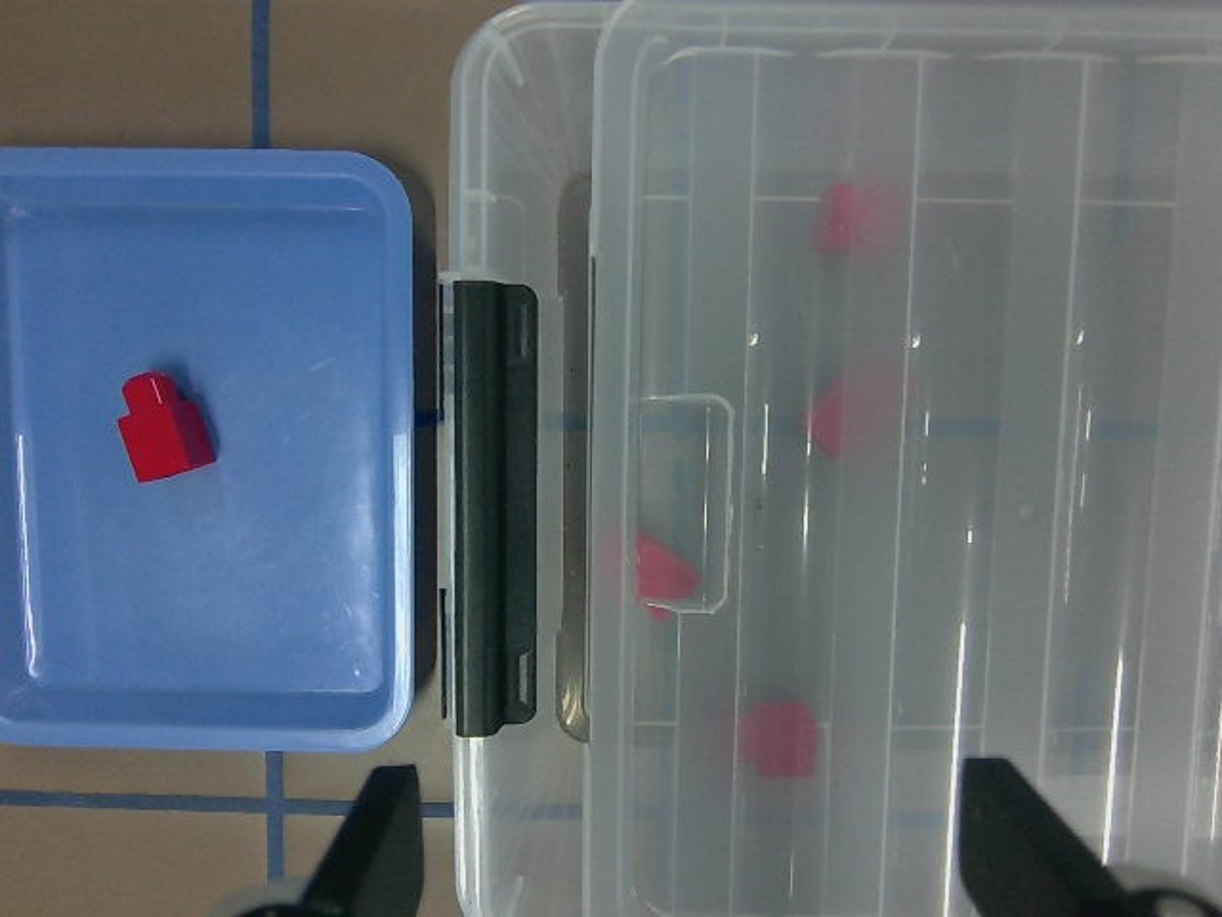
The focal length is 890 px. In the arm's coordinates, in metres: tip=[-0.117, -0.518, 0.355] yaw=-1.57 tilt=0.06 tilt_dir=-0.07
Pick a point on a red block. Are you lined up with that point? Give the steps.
Red block: pixel (167, 440)
Spot straight below the gripper: (640, 525)
Gap right in the picture: about -0.260 m
Gap up in the picture: about 0.057 m
Picture right, in the arm's axes = (cos(yaw), sin(yaw)) = (cos(-1.57), sin(-1.57)) = (0.001, -1.000)
Picture up, in the arm's axes = (-sin(yaw), cos(yaw)) = (1.000, 0.001)
Move = gap right * picture right + gap up * picture up = -0.260 * (0.001, -1.000) + 0.057 * (1.000, 0.001) = (0.057, 0.260) m
New position = tip + move = (-0.117, -0.518) + (0.057, 0.260) = (-0.060, -0.258) m
Distance to move = sqrt(0.057^2 + 0.260^2) = 0.266 m
Lined up (within 0.02 m)? 0.266 >= 0.02, so no
